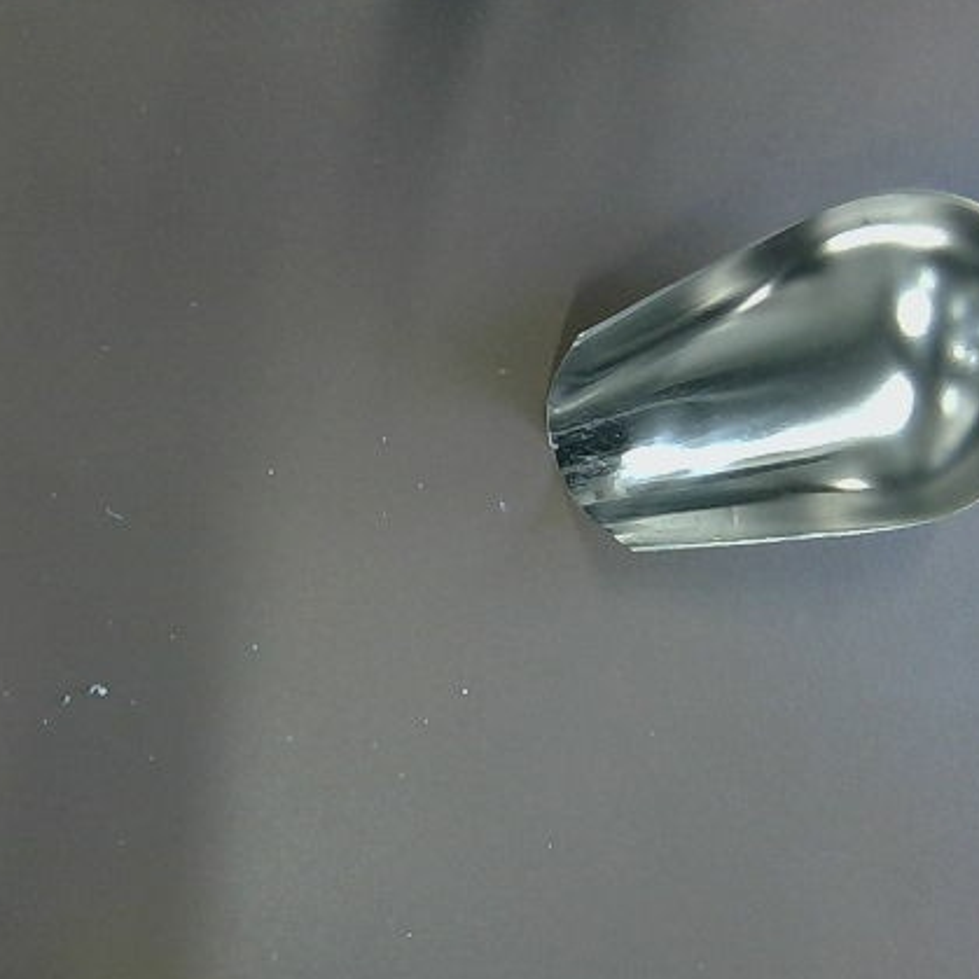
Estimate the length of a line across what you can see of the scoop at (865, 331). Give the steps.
Real size ≈ 9.8 cm
Edge pixels: (813, 218), (949, 513)
Apparent size = sqrt((949 - 813)^2 + (513 - 218)^2) = 325 px
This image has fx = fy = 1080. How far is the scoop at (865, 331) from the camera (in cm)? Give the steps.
Depth = focal length * real size / apparent size = 1080 * 9.8 / 325 = 32.6 cm
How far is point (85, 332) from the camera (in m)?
0.337
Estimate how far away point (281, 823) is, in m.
0.360
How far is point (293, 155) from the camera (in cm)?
33.4
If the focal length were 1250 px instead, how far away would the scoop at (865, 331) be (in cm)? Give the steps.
Depth = focal length * real size / apparent size = 1250 * 9.8 / 325 = 37.7 cm
